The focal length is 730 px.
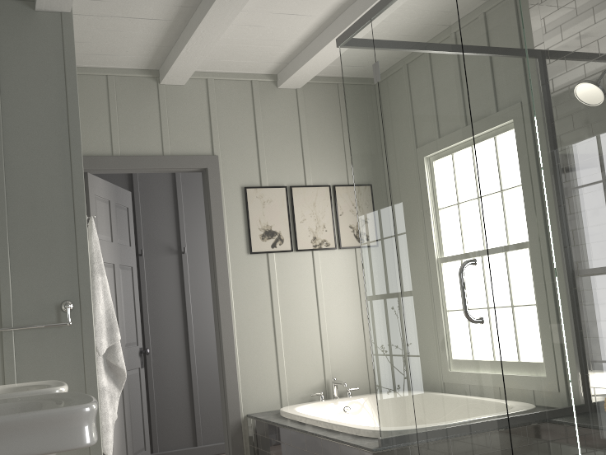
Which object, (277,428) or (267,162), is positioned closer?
(277,428)

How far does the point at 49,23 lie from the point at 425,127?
198cm

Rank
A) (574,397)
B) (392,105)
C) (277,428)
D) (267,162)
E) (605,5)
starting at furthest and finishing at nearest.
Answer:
1. (267,162)
2. (277,428)
3. (392,105)
4. (605,5)
5. (574,397)

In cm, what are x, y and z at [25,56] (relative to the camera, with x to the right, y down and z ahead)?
(-135, -83, 351)

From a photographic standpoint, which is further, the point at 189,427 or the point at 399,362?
the point at 189,427

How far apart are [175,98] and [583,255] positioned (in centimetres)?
324

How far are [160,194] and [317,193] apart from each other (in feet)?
5.18

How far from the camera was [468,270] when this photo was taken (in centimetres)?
263

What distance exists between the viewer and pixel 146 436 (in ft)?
16.9

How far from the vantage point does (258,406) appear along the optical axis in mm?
4780

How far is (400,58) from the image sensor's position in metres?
2.98

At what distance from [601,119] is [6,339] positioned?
2.63 metres

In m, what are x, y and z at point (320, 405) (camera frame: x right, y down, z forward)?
(0.11, 1.17, 4.76)

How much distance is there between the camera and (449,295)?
8.98ft

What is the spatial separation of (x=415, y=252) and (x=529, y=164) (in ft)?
2.40

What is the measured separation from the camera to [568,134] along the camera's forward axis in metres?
2.34

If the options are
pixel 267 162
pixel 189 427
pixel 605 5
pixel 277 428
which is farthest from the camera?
pixel 189 427

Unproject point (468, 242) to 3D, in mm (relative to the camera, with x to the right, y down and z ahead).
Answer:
(590, 55, 2622)

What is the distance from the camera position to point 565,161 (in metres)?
2.32

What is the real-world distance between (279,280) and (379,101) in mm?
2090

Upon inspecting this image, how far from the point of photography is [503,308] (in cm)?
246

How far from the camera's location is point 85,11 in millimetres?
3852

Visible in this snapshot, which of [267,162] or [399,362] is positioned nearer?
[399,362]
